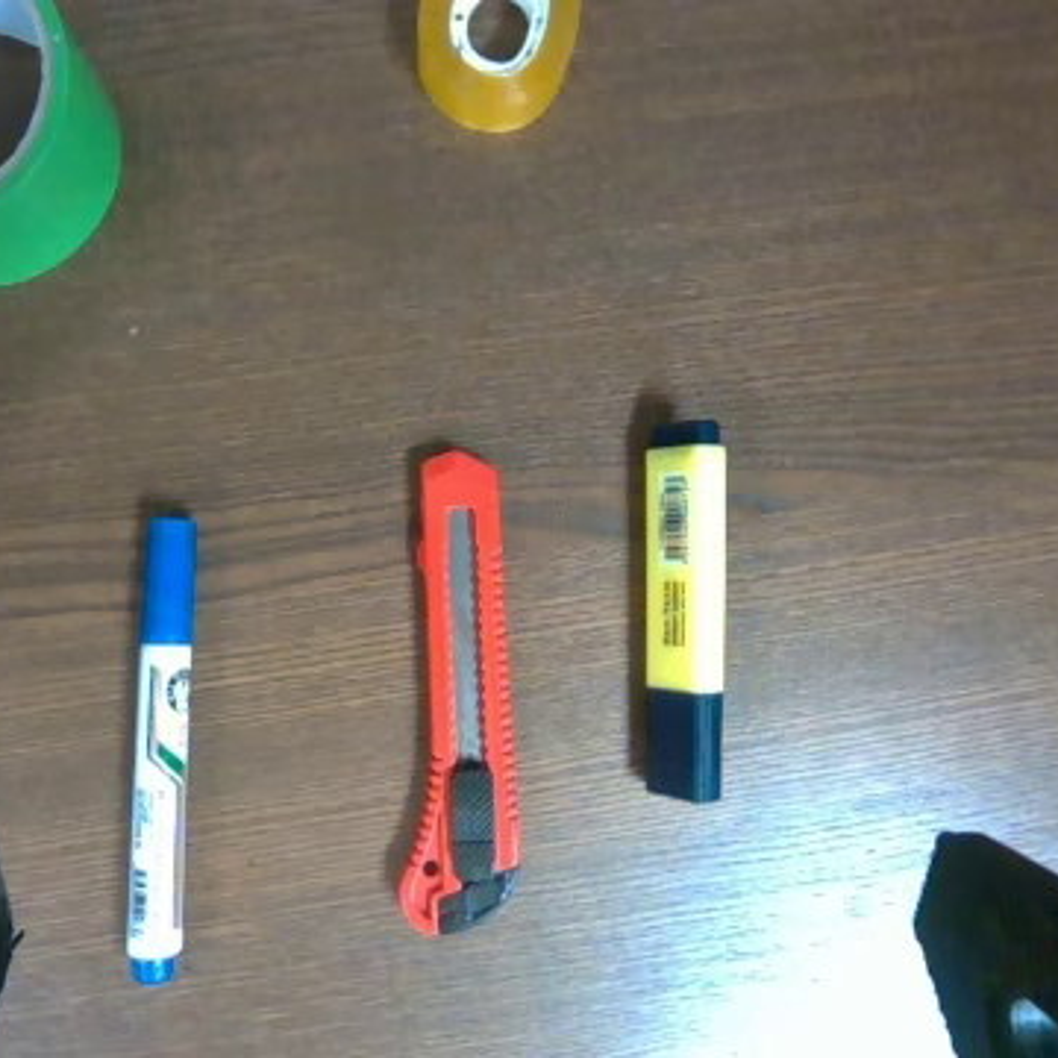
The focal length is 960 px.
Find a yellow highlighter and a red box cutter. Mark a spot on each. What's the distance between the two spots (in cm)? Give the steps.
Yellow highlighter: at (686, 474), depth ≈ 29.2 cm
Red box cutter: at (462, 865), depth ≈ 28.9 cm
Difference across the image ≈ 13.7 cm
Depth difference = 29.2 − 28.9 = 0.3 cm
Total distance = √(difference across the image² + depth difference²) = √(13.7² + 0.3²) = 13.7 cm
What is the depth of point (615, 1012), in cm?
30.3
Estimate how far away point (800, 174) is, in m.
0.321
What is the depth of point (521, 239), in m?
0.312
